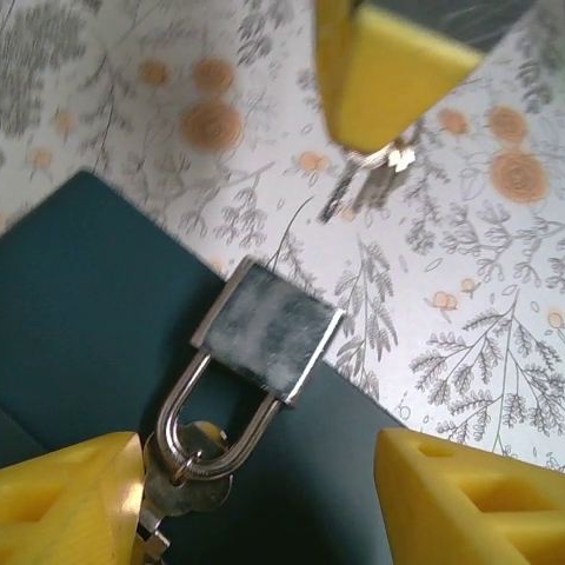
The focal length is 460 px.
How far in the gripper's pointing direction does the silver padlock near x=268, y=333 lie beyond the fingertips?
2.1 centimetres
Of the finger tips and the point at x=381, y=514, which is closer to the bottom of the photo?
the point at x=381, y=514
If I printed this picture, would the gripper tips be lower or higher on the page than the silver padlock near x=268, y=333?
lower
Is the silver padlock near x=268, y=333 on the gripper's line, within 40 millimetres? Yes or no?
yes
